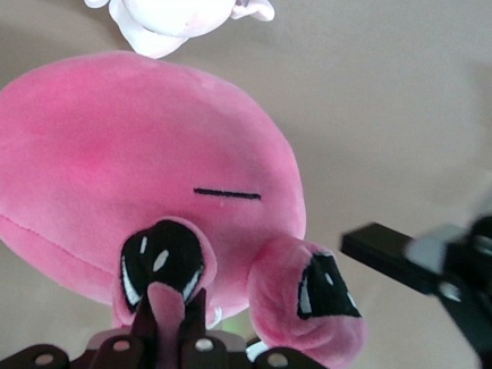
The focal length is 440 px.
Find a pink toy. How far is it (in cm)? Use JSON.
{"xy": [133, 175], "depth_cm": 19.4}
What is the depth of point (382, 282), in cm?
81.3
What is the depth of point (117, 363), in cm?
10.9
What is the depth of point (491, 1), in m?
0.63
